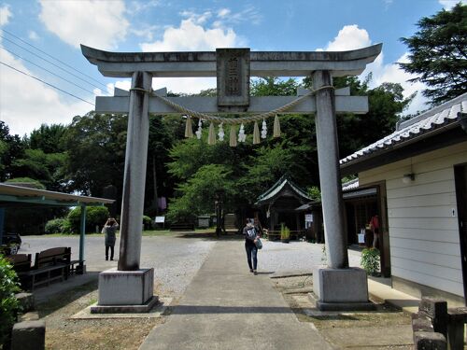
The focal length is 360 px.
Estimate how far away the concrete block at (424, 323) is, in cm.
371.5
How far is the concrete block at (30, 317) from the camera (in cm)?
409.8
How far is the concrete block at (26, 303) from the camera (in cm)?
443.8
